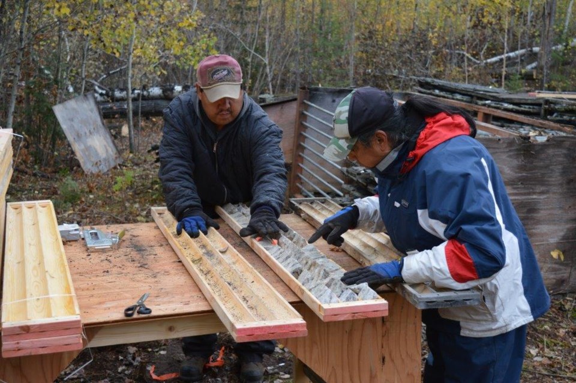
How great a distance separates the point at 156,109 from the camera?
13.3m

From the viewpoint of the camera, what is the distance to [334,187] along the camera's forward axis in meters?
7.01

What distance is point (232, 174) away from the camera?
409 centimetres

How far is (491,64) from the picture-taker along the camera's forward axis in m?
17.7

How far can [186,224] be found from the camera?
11.7 ft

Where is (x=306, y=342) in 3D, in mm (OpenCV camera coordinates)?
(83, 687, 2691)

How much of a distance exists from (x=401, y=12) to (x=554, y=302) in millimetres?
14774

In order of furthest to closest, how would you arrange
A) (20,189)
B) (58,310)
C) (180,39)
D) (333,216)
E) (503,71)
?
(503,71)
(180,39)
(20,189)
(333,216)
(58,310)

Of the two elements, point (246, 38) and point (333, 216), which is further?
point (246, 38)

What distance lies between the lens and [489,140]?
484 cm

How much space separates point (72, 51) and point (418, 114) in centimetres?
1023

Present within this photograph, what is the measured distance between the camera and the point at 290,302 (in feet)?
8.63

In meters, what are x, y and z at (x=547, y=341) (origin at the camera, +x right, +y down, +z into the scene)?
(2.19, 1.26, 4.98)

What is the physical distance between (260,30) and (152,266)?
14049 mm

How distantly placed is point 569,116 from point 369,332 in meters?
5.59

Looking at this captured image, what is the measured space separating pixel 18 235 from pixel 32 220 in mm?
274

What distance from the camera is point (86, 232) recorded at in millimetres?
3588

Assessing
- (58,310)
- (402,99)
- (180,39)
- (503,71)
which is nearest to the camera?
(58,310)

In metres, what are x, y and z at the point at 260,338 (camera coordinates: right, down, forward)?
(-0.10, 0.56, 2.27)

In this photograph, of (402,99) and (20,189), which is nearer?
(402,99)

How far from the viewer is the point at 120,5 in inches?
405

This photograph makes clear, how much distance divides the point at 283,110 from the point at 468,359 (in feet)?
17.3

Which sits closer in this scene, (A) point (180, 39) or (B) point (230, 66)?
(B) point (230, 66)
